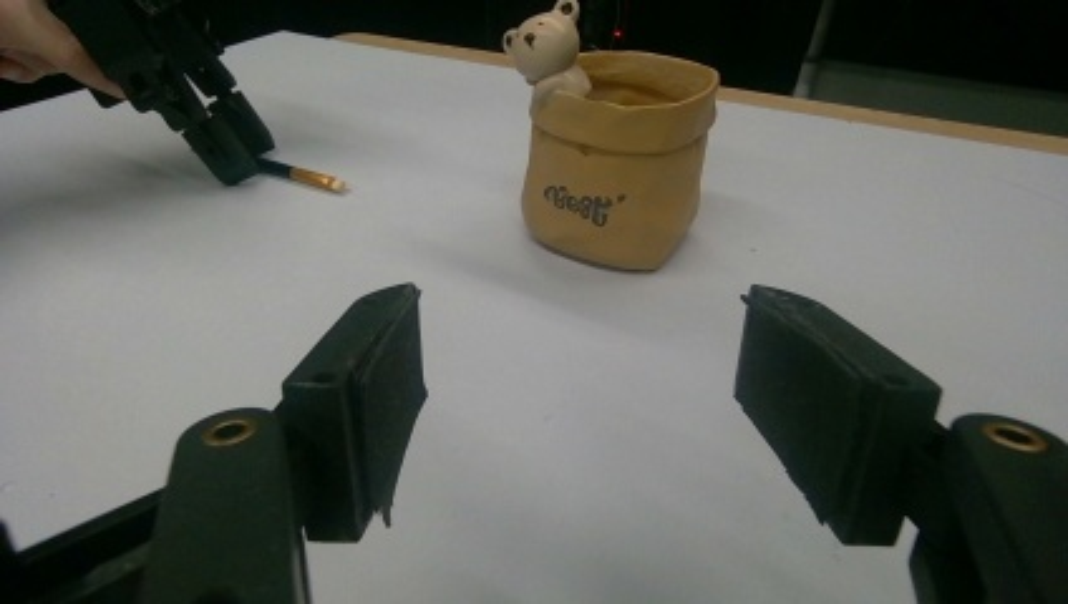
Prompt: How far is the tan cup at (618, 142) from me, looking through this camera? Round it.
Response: approx. 21 centimeters

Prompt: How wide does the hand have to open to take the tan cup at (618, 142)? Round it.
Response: approx. 7 centimeters

